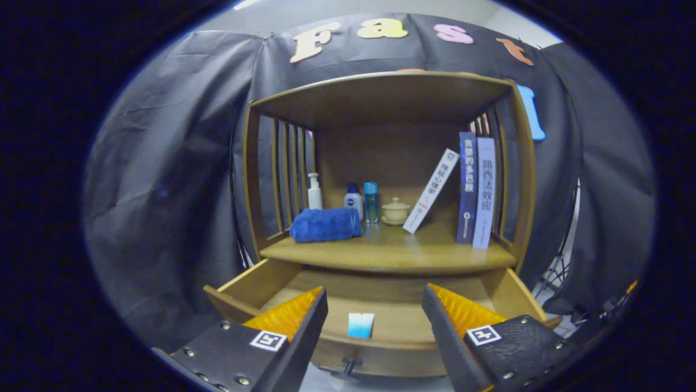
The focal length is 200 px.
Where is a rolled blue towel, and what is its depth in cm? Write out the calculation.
Pixel: (325, 223)
Edge pixels: (290, 226), (360, 224)
Apparent size = √((360 - 290)² + (226 - 224)²) = 70 px
Real size ≈ 16.7 cm
Depth = focal length · real size / apparent size = 200 · 16.7 / 70 = 47.7 cm
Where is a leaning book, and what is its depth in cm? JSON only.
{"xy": [431, 190], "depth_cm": 44.3}
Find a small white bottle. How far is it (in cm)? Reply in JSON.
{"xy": [353, 201], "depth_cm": 60.2}
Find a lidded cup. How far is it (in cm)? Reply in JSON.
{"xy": [397, 211], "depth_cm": 53.6}
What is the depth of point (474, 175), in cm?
35.1
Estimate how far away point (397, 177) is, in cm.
61.9
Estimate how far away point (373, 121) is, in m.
0.544
